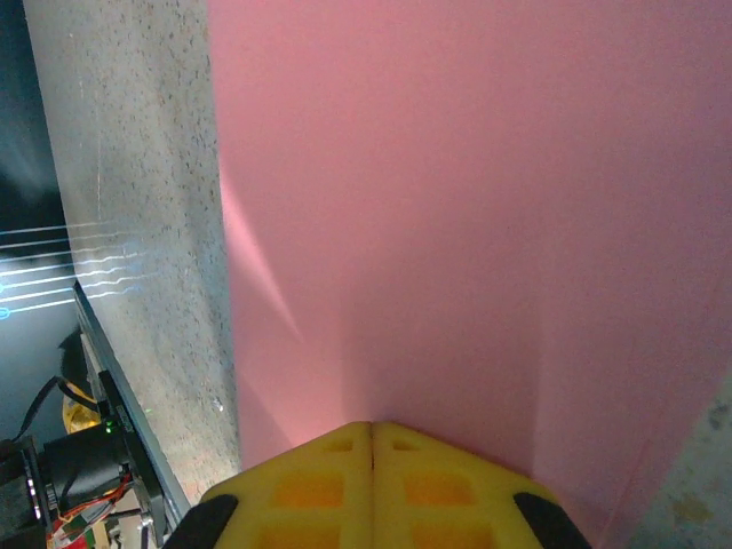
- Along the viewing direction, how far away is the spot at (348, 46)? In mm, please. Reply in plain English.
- The depth of the spot at (348, 46) is 83 mm.
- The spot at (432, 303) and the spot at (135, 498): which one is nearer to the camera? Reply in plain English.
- Comparing how far the spot at (432, 303) and the spot at (135, 498) are from the camera, the nearer is the spot at (432, 303).
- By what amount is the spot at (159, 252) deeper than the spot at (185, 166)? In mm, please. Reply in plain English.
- Depth-wise, the spot at (159, 252) exceeds the spot at (185, 166) by 54 mm.
